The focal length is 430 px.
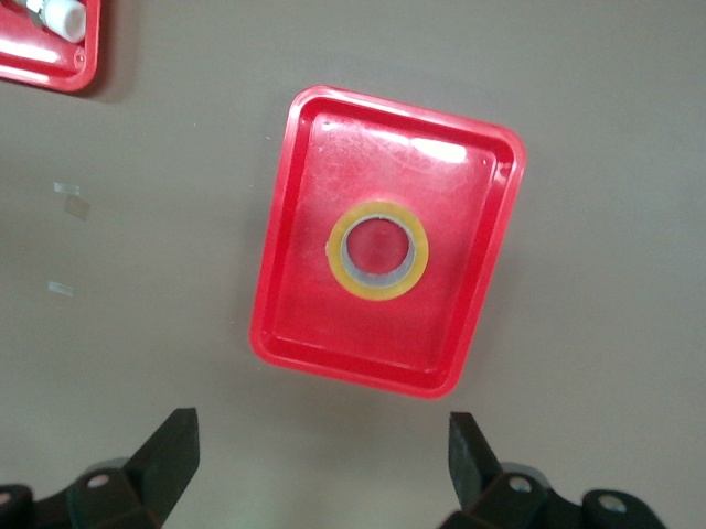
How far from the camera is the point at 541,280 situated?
0.52m

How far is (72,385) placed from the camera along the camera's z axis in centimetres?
58.3

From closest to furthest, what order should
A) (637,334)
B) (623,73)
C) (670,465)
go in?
(623,73) → (637,334) → (670,465)

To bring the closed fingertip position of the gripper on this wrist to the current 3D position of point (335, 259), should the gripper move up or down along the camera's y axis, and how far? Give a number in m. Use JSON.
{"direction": "up", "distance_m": 0.067}

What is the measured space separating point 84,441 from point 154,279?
0.27 m

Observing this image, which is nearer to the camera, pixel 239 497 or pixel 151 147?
pixel 151 147

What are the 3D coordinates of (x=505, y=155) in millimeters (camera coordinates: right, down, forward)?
(166, -122, 472)

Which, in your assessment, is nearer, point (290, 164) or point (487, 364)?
point (290, 164)

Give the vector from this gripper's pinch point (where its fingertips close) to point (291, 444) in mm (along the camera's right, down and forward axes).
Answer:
(-78, 188, 426)

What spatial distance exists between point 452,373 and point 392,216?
0.690 ft

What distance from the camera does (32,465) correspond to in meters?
0.62

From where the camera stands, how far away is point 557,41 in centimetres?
45.9

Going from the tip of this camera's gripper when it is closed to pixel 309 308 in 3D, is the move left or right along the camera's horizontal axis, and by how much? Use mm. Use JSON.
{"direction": "left", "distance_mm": 48}

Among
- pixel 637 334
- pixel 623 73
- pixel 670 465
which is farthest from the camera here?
pixel 670 465

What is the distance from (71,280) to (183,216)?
0.18 meters

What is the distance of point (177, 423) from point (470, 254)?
0.43 meters

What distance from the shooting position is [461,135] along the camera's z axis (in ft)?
1.54

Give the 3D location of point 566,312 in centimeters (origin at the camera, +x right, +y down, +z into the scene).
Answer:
(26.2, 5.8, 52.9)

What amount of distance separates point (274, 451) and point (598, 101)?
23.55 inches

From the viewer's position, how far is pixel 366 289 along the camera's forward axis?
0.48m

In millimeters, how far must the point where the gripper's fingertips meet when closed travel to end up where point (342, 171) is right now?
379

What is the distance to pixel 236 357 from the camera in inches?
22.16

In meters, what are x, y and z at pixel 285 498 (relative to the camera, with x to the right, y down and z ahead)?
(-0.102, 0.335, 0.610)

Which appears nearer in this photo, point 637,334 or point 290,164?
point 290,164

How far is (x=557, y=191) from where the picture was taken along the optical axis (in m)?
0.50

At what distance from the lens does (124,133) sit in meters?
0.50

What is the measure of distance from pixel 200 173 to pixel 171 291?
15.6 centimetres
